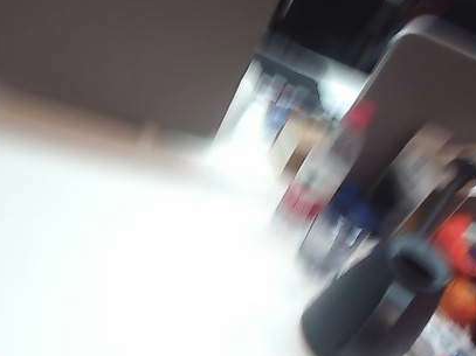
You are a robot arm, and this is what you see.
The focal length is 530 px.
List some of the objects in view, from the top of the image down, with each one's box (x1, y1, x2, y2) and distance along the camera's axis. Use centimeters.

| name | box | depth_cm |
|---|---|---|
| plastic bottle | [277, 99, 375, 223] | 76.6 |
| plastic bottle | [298, 182, 378, 274] | 79.0 |

